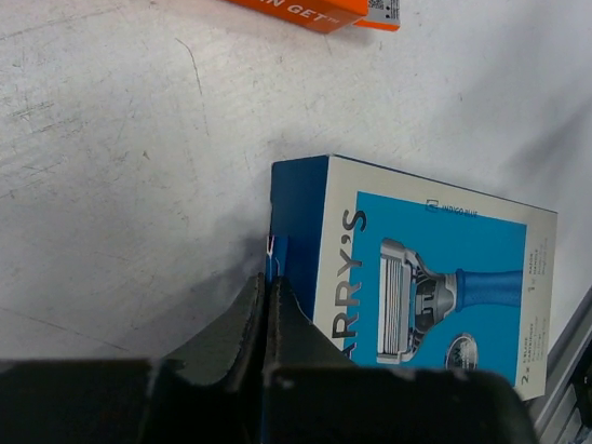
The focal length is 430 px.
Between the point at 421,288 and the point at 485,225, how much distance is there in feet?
0.183

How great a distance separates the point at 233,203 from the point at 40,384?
0.135 m

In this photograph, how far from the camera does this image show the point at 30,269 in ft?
0.406

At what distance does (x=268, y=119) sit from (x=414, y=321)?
0.103 meters

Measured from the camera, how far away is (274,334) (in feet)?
0.297

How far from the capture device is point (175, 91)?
0.493ft

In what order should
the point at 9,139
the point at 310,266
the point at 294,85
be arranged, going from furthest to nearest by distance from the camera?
the point at 294,85
the point at 310,266
the point at 9,139

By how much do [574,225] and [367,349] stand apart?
0.958 feet

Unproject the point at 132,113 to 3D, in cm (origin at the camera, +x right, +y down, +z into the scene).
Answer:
(-5.5, -3.6, 14.1)

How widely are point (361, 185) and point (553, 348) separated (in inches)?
11.58

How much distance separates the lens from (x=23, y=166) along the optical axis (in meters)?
0.122

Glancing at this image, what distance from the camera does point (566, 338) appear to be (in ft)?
1.190

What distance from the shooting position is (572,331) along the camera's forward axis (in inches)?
14.52

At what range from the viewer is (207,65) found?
158 millimetres

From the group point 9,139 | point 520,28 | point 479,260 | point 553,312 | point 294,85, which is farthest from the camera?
point 553,312

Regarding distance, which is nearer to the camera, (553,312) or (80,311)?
(80,311)

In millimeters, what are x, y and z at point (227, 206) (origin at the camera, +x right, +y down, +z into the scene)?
(-26, -6, 163)

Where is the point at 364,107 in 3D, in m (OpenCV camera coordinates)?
(0.033, -0.055, 0.207)

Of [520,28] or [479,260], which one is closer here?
[479,260]

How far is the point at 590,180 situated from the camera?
0.380 m

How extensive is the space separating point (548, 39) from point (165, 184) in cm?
31.9

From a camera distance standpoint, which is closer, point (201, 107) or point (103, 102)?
point (103, 102)

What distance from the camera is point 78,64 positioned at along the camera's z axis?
0.430 feet
